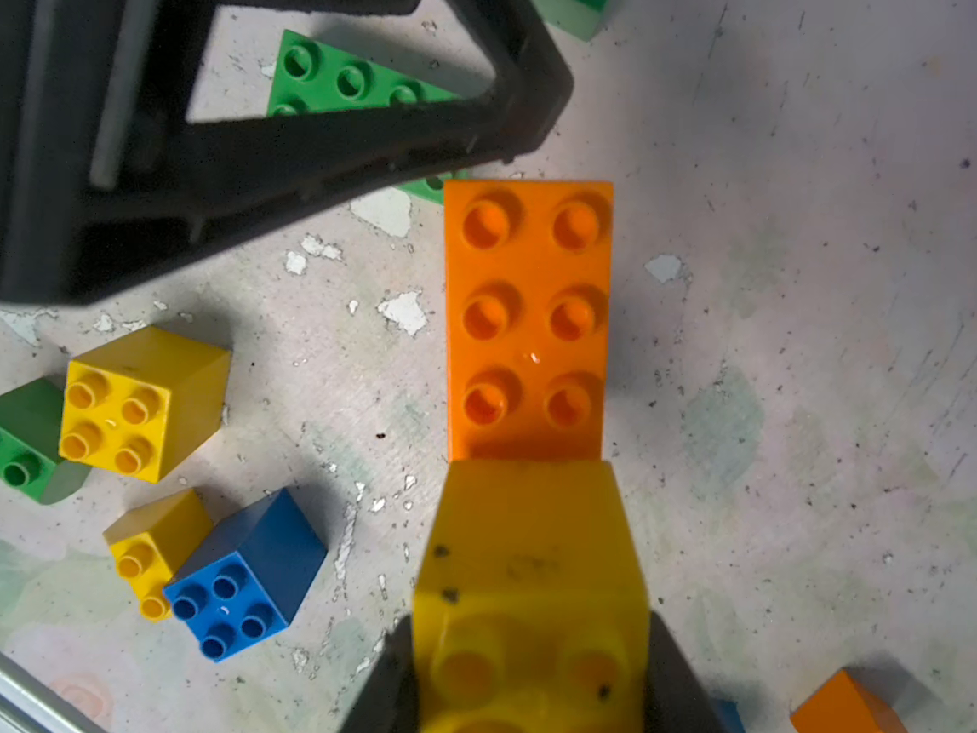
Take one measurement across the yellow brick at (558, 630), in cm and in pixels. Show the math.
Real size: about 3.1 cm
Edges: (413, 630), (648, 630)
Size in pixels = 648 - 413 = 235 px
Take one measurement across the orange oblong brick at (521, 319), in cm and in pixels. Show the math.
Real size: about 3.0 cm
Edges: (446, 319), (607, 321)
Size in pixels = sqrt((607 - 446)^2 + (321 - 319)^2) = 161 px
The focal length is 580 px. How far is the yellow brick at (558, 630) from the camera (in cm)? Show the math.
Depth = focal length * real size / size in pixels = 580 * 3.1 / 235 = 7.7 cm
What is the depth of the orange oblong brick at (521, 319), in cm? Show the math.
Depth = focal length * real size / size in pixels = 580 * 3.0 / 161 = 10.8 cm
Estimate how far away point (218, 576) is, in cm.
18.8
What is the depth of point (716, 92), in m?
0.194
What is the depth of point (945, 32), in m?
0.190
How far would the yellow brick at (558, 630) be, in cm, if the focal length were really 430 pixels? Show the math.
Depth = focal length * real size / size in pixels = 430 * 3.1 / 235 = 5.7 cm
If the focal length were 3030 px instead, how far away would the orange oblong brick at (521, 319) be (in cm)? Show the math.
Depth = focal length * real size / size in pixels = 3030 * 3.0 / 161 = 56.5 cm
